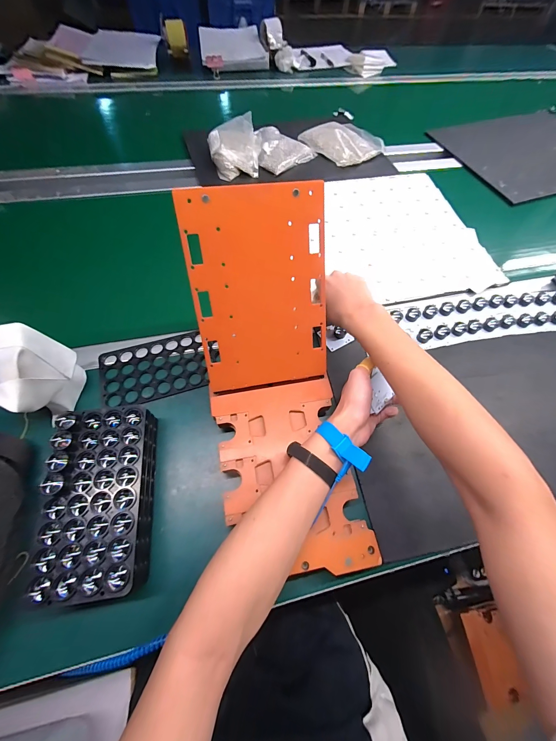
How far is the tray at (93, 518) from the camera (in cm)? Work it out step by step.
Endpoints: (98, 410), (85, 605)
Real span: about 22.7 cm
Apparent span = sqrt((98 - 85)^2 + (605 - 410)^2) = 195 px
Focal length: about 290 px
Depth = focal length * real span / apparent span = 290 * 22.7 / 195 = 33.8 cm
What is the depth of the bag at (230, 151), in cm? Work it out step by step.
Endpoints: (238, 116), (253, 178)
Real span: about 15.2 cm
Apparent span = sqrt((253 - 238)^2 + (178 - 116)^2) = 64 px
Depth = focal length * real span / apparent span = 290 * 15.2 / 64 = 68.9 cm
